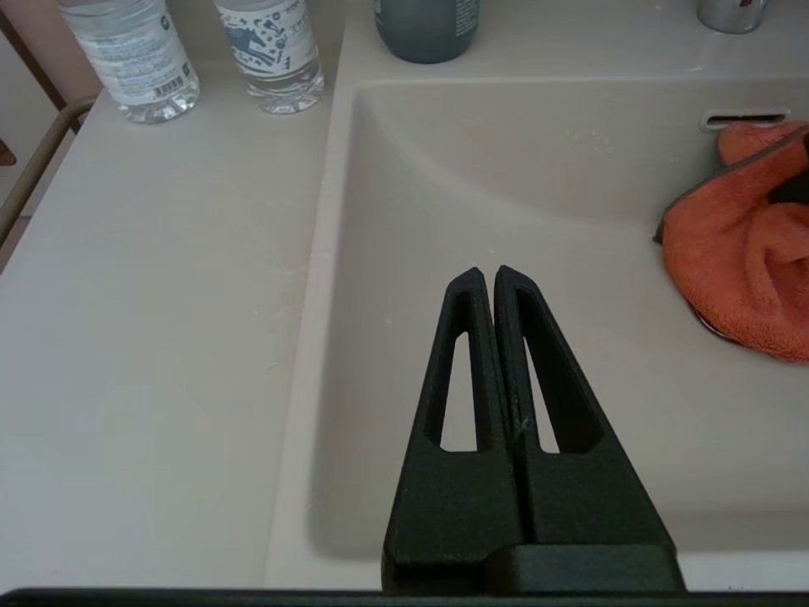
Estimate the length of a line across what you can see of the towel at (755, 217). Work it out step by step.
Physical span ≈ 18.1 cm
Opposite edges: (727, 127), (800, 362)
Apparent span = √((800 - 727)² + (362 - 127)²) = 246 px
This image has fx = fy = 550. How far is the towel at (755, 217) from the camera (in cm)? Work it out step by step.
Distance = focal length · physical span / apparent span = 550 · 18.1 / 246 = 40.5 cm
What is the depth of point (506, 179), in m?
0.44
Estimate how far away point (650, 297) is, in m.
0.44
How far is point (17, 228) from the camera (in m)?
0.44
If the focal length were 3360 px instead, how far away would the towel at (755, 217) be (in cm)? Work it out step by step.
Distance = focal length · physical span / apparent span = 3360 · 18.1 / 246 = 247.2 cm
